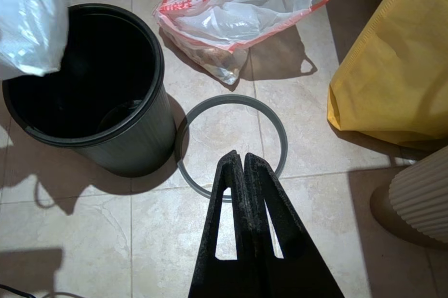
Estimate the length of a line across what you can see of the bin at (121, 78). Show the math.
Physical size ≈ 22.0 cm
Opposite edges: (61, 147), (157, 39)
Size in pixels = √((157 - 61)² + (147 - 39)²) = 144 px
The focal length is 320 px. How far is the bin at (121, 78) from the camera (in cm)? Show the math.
Depth = focal length × physical size / size in pixels = 320 × 22.0 / 144 = 48.9 cm
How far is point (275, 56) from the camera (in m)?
0.77
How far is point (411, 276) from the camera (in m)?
0.63
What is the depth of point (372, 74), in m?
0.56
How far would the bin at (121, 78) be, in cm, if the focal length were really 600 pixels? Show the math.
Depth = focal length × physical size / size in pixels = 600 × 22.0 / 144 = 91.7 cm
